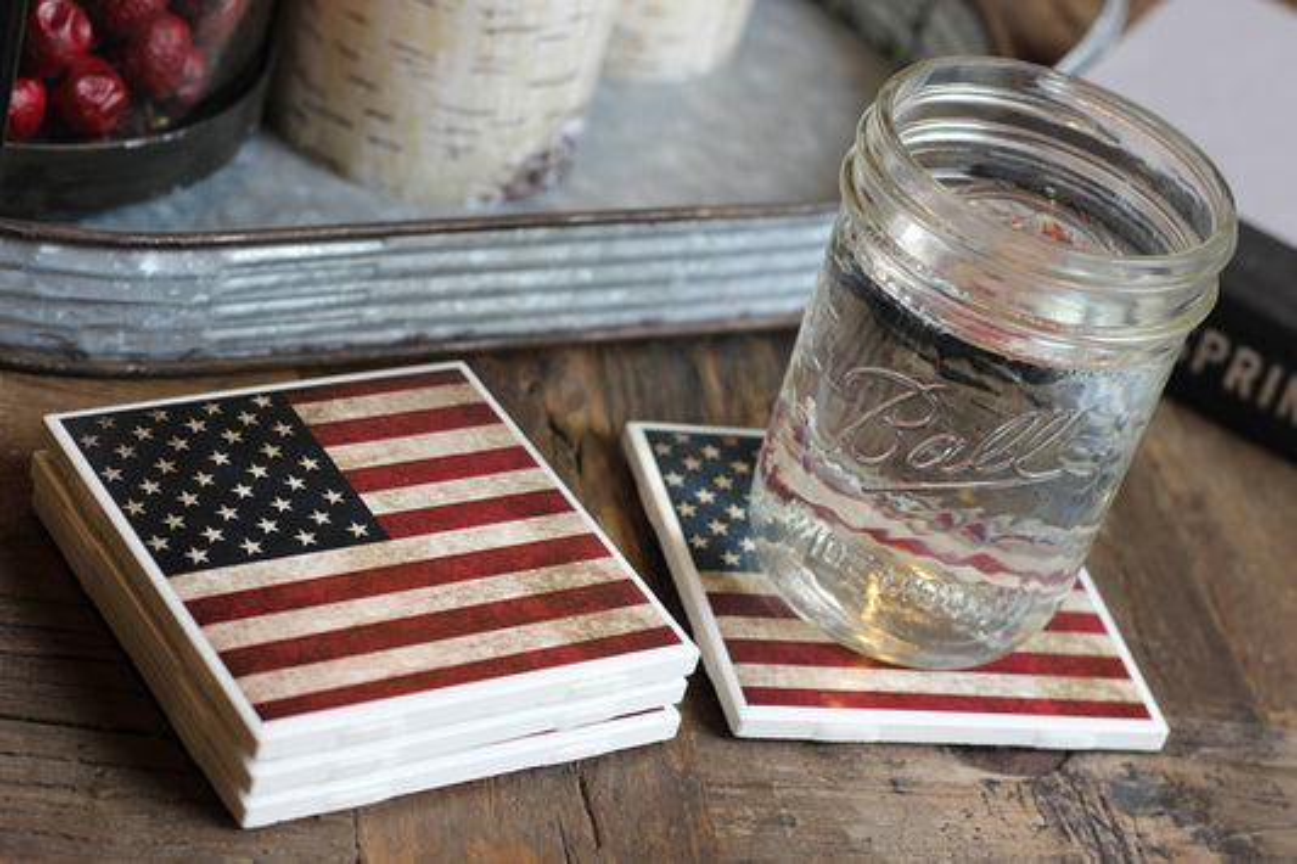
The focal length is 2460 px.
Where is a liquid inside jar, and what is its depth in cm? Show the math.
Pixel: (938, 463)
Opposite edges: (874, 653), (1025, 195)
Apparent size = sqrt((1025 - 874)^2 + (653 - 195)^2) = 482 px
Actual size: about 9.7 cm
Depth = focal length * actual size / apparent size = 2460 * 9.7 / 482 = 49.5 cm
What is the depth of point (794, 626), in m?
0.513
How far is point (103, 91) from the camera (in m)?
0.508
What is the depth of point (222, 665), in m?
0.439
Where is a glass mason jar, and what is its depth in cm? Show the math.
Pixel: (981, 356)
Opposite edges: (865, 653), (1084, 83)
Apparent size = sqrt((1084 - 865)^2 + (653 - 83)^2) = 611 px
Actual size: about 12.3 cm
Depth = focal length * actual size / apparent size = 2460 * 12.3 / 611 = 49.5 cm
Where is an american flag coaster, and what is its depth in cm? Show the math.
Pixel: (358, 558)
Opposite edges: (62, 475), (694, 651)
Apparent size = sqrt((694 - 62)^2 + (651 - 475)^2) = 656 px
Actual size: about 12.6 cm
Depth = focal length * actual size / apparent size = 2460 * 12.6 / 656 = 47.2 cm
